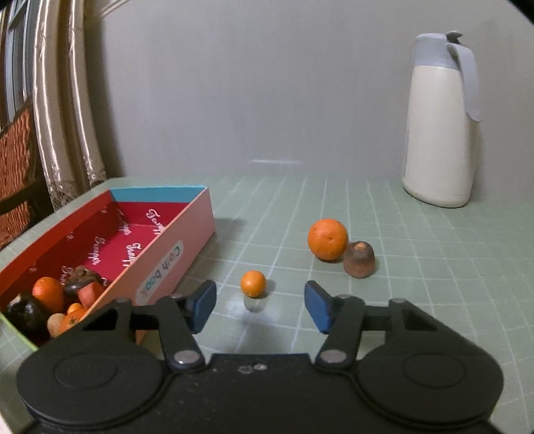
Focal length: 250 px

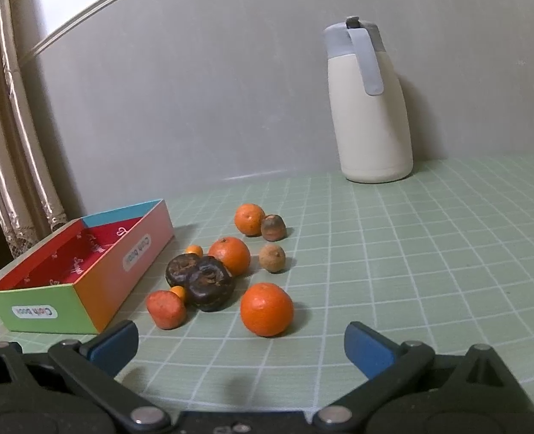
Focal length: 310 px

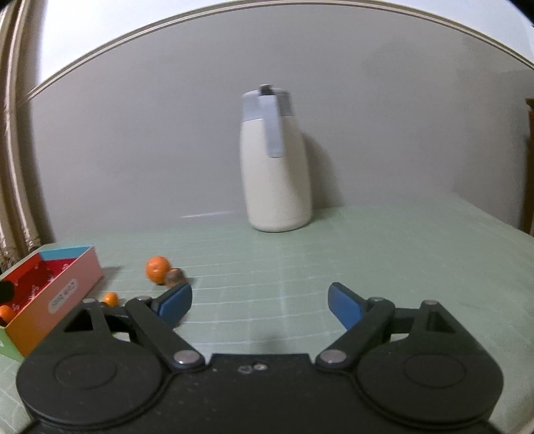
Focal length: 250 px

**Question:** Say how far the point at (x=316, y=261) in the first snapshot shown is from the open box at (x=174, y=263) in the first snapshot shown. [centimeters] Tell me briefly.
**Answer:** Around 13.5 cm.

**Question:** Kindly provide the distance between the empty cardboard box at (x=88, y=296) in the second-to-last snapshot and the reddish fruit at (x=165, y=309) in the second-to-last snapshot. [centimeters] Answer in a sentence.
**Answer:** It's about 7.9 cm.

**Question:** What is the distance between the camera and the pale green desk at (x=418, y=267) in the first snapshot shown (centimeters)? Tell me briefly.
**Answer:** 21.2 cm, roughly.

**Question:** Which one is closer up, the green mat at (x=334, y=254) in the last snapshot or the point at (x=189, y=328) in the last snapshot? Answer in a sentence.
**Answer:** The point at (x=189, y=328) in the last snapshot is nearer the lens.

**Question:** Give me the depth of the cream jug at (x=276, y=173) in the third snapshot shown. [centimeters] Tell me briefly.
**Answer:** 42.8 cm, roughly.

